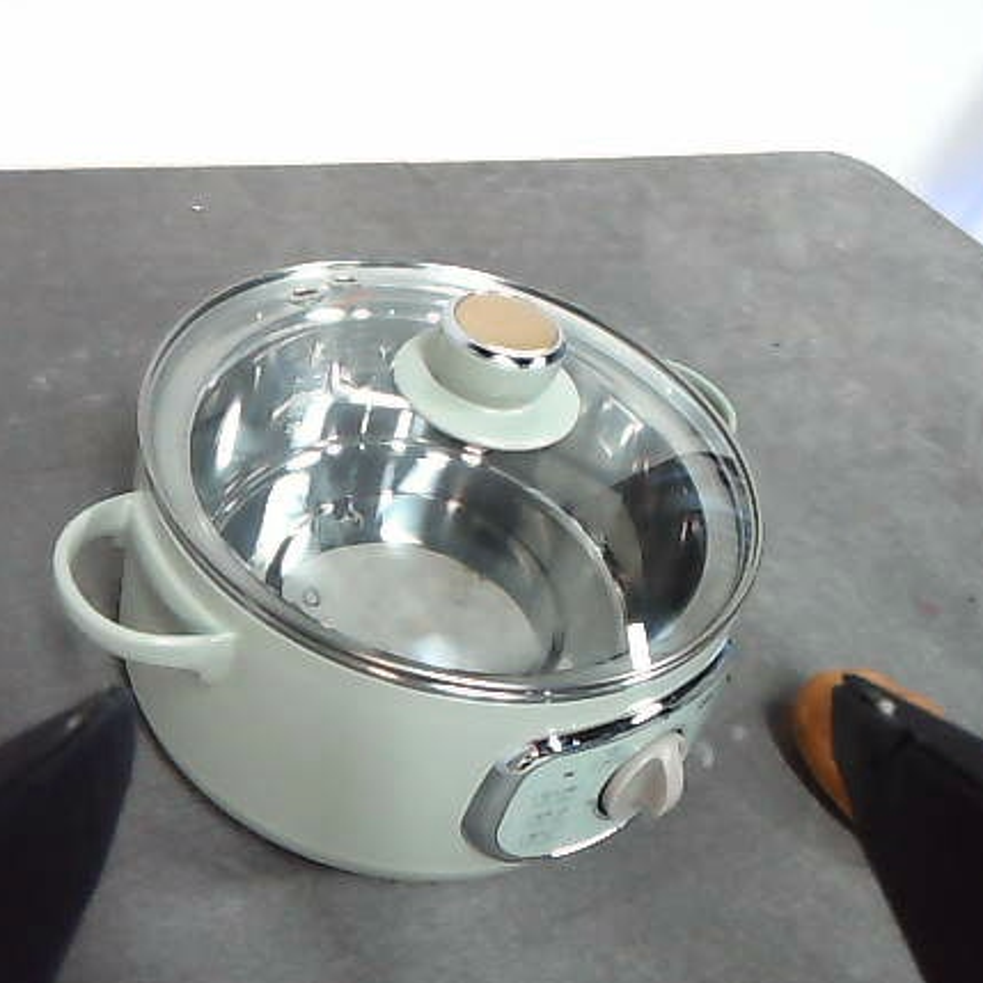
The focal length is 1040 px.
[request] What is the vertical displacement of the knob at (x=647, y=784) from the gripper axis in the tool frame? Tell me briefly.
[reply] It's 0.149 meters down.
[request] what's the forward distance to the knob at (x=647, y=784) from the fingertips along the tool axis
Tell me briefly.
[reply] Around 0.195 meters to go.
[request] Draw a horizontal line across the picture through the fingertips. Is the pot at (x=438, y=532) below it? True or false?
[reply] False.
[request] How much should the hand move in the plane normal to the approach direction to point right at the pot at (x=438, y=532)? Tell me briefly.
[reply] Move the gripper 0.023 meters left and 0.123 meters down.
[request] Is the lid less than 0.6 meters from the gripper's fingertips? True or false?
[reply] true
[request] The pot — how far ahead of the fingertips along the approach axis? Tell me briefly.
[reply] 0.369 meters in the pointing direction.
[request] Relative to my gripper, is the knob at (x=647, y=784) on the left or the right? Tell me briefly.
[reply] The answer is right.
